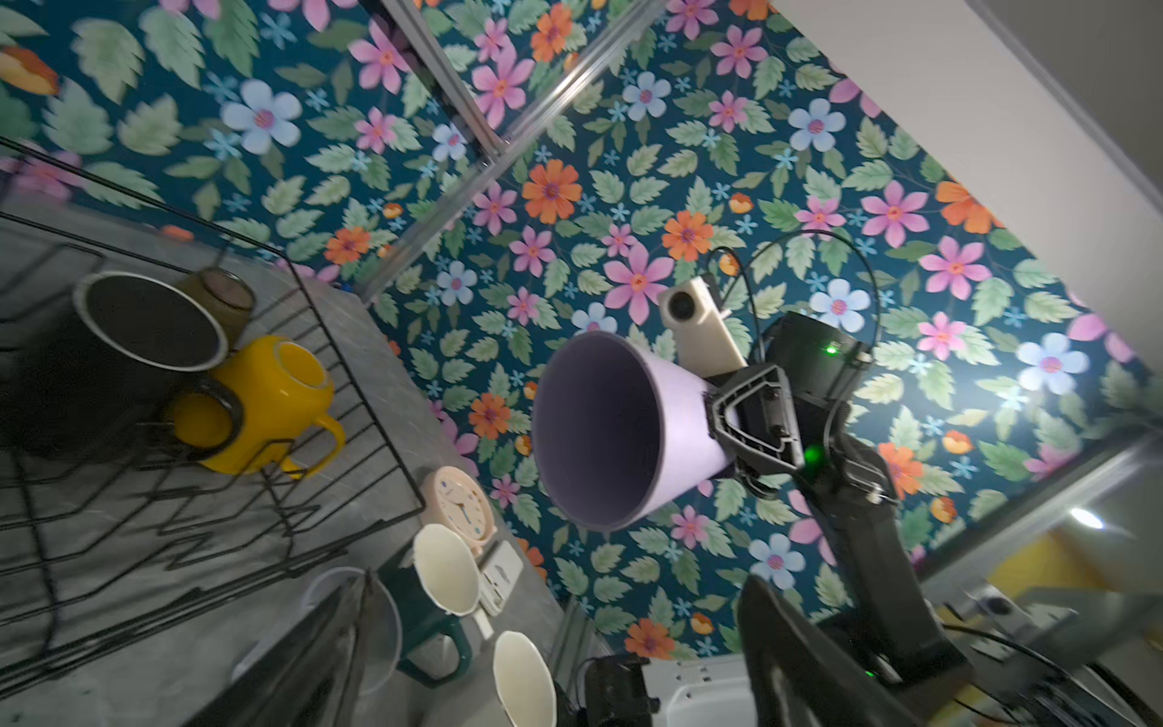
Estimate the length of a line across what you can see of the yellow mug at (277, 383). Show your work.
Actual size ≈ 10.4 cm
Edge pixels: (272, 462), (280, 337)
Size in pixels = √((280 - 272)² + (462 - 337)²) = 125 px
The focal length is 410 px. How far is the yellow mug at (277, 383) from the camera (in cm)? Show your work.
Depth = focal length × actual size / size in pixels = 410 × 10.4 / 125 = 34.1 cm
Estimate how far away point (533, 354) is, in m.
0.82
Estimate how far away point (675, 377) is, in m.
0.20
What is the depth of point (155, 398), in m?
0.27
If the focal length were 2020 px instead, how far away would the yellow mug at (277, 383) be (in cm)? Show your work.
Depth = focal length × actual size / size in pixels = 2020 × 10.4 / 125 = 168.1 cm
